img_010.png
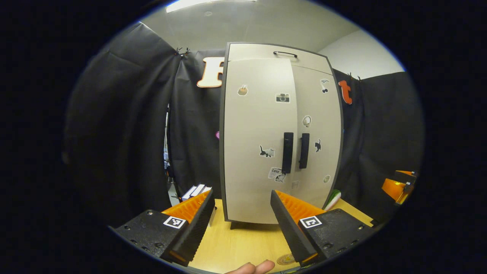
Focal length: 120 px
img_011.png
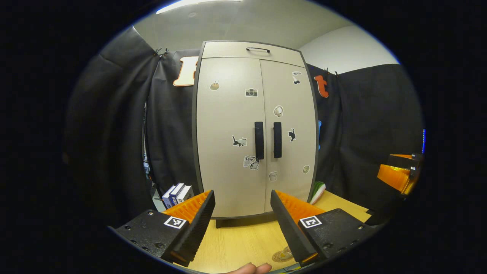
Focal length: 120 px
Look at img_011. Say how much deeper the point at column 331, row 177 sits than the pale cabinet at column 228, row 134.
around 481 mm

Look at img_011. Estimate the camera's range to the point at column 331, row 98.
around 805 mm

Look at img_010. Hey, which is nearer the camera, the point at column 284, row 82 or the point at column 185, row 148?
the point at column 284, row 82

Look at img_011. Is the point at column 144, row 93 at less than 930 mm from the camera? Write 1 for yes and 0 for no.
1

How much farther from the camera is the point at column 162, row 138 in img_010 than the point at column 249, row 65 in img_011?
254 mm

